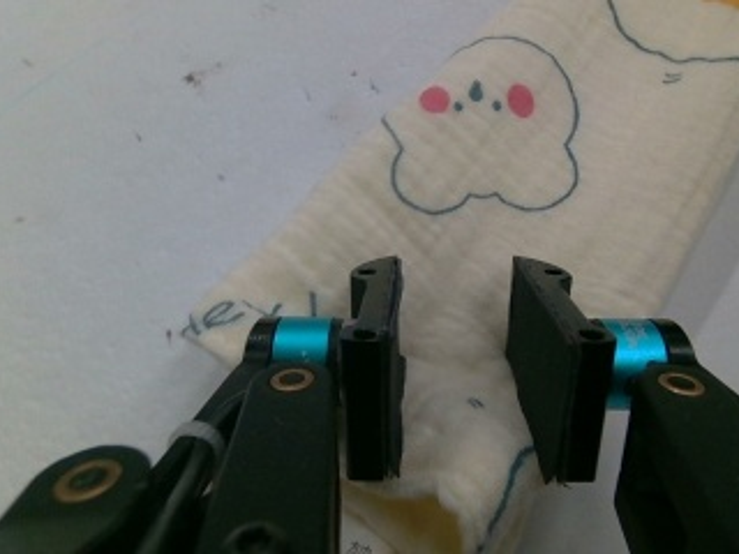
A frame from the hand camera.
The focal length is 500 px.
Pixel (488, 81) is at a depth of 13.4 centimetres.
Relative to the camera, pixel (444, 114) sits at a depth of 12.6 centimetres.
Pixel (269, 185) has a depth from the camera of 14.5 centimetres.
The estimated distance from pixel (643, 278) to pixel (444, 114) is 6.2 centimetres.
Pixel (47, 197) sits 14.9 centimetres from the camera.
